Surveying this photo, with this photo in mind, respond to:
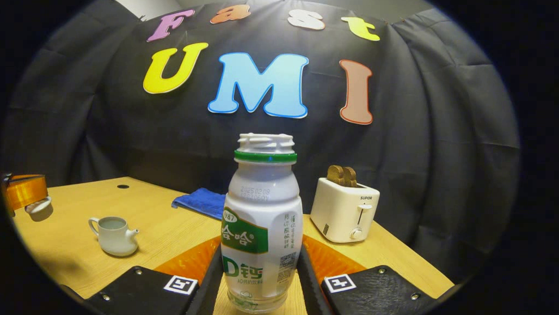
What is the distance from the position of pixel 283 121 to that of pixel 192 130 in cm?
33.1

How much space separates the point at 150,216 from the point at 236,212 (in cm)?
43.8

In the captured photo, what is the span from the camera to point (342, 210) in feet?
1.228

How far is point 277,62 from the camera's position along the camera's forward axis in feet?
1.873

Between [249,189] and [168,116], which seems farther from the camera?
[168,116]

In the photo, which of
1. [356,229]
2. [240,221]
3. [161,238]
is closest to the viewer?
[240,221]

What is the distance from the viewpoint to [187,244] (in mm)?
290

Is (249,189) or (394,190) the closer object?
(249,189)

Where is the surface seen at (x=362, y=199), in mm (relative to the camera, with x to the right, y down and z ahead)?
(196, 109, 365)

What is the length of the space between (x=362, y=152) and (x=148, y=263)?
720mm

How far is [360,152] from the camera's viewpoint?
1.991 ft

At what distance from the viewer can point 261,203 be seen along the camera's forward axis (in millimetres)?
91

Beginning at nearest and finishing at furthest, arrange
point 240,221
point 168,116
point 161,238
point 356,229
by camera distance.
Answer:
point 240,221 → point 161,238 → point 356,229 → point 168,116

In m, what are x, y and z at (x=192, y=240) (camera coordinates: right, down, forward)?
(-0.191, 0.213, 0.317)

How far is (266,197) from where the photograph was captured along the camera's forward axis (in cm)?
9.2

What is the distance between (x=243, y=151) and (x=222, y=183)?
54.9 cm

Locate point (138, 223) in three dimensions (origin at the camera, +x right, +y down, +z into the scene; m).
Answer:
(-0.343, 0.185, 0.296)

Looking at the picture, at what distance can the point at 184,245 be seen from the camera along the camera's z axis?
0.285 m

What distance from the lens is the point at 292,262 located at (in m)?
0.103

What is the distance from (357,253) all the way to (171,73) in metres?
0.974

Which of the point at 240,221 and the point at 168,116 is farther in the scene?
the point at 168,116

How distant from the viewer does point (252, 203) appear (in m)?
0.092

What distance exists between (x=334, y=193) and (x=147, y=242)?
448 millimetres
